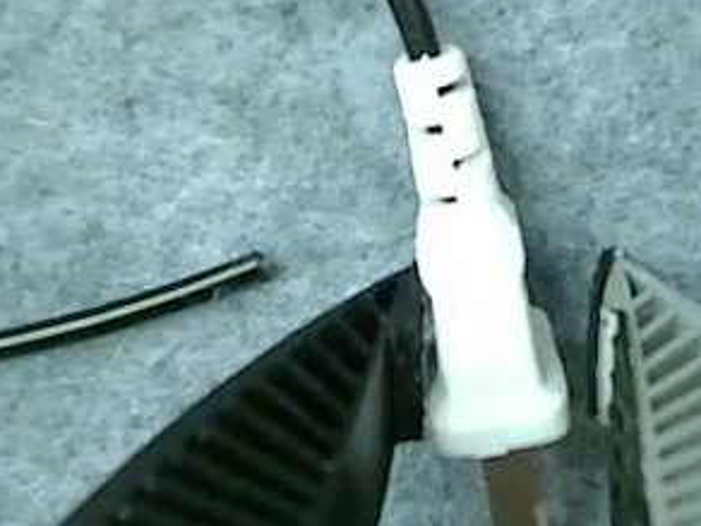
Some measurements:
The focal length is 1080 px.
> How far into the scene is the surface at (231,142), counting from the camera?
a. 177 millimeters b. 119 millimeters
b.
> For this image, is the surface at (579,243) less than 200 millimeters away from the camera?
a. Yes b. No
a.
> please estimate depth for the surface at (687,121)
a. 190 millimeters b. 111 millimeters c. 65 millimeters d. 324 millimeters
b.
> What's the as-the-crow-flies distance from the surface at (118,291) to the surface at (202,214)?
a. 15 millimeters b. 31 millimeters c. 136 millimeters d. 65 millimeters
a.
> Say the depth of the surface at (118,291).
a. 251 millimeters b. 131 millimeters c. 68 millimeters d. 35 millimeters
b.
